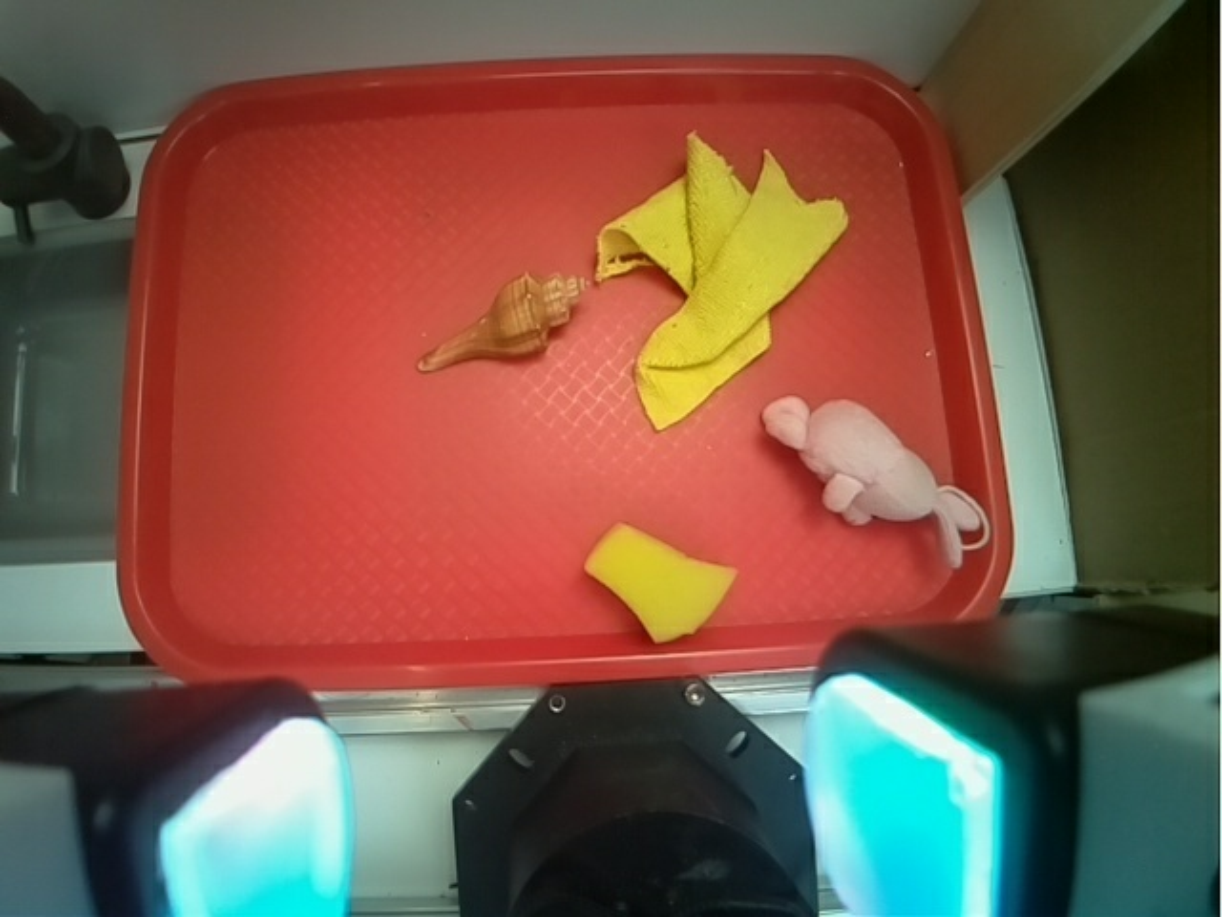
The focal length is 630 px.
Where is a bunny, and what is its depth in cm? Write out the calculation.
Pixel: (871, 463)
Edge pixels: (778, 399), (963, 556)
Apparent size = sqrt((963 - 778)^2 + (556 - 399)^2) = 243 px
Real size ≈ 10.9 cm
Depth = focal length * real size / apparent size = 630 * 10.9 / 243 = 28.3 cm
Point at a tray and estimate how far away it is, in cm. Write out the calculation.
Pixel: (289, 478)
Edge pixels: (125, 388), (984, 355)
Apparent size = sqrt((984 - 125)^2 + (388 - 355)^2) = 860 px
Real size ≈ 41.4 cm
Depth = focal length * real size / apparent size = 630 * 41.4 / 860 = 30.3 cm
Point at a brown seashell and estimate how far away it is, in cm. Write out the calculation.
Pixel: (506, 321)
Edge pixels: (489, 309), (529, 355)
Apparent size = sqrt((529 - 489)^2 + (355 - 309)^2) = 61 px
Real size ≈ 2.7 cm
Depth = focal length * real size / apparent size = 630 * 2.7 / 61 = 27.9 cm
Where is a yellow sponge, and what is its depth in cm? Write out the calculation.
Pixel: (659, 579)
Edge pixels: (614, 525), (707, 618)
Apparent size = sqrt((707 - 614)^2 + (618 - 525)^2) = 132 px
Real size ≈ 5.6 cm
Depth = focal length * real size / apparent size = 630 * 5.6 / 132 = 26.7 cm
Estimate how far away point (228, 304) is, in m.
0.310
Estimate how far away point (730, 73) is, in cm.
30.9
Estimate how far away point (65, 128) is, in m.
0.291
